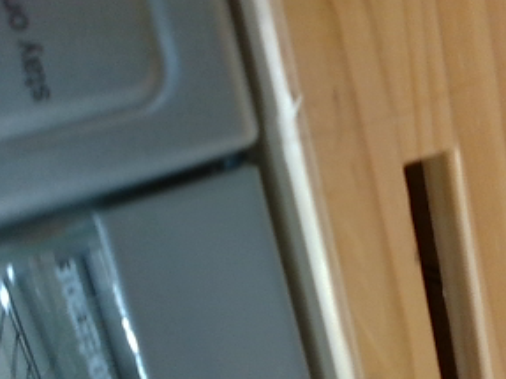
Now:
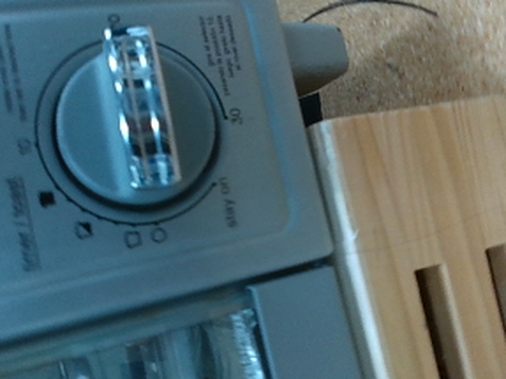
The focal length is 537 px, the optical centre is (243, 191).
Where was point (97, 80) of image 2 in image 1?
out of view
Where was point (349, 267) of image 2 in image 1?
[288, 164]
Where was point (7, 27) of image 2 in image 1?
out of view
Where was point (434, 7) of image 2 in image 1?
out of view
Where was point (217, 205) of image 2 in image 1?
[4, 54]
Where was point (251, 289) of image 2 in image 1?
[95, 220]
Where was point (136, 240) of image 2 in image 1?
out of view
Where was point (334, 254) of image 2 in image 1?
[261, 143]
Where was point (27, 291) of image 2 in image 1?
out of view
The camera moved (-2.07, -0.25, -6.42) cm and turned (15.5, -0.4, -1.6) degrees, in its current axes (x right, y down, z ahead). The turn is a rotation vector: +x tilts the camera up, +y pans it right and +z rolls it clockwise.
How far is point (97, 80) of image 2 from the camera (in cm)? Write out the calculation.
Match in image 1: out of view, so can't triangulate
Depth ≈ 11.9 cm
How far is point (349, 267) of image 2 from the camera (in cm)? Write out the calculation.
Match in image 1: (288, 164)
Lens distortion: small
Corrected for the turn = (288, 164) rotated by (-15.5, 0.4, 1.6) degrees = (292, 313)
Shift in x = 292 − 349 = -57 px
Pixels from centre = 292 − 243 = 49 px
Depth = (focal length × move right − pixels from centre × move ahead) ÷ shift = (537 × (-2.07) − 49 × (-6.42)) ÷ (-57) = (-1111.59 − (-314.58)) ÷ (-57) = -797.01 ÷ (-57) = 14.0 cm
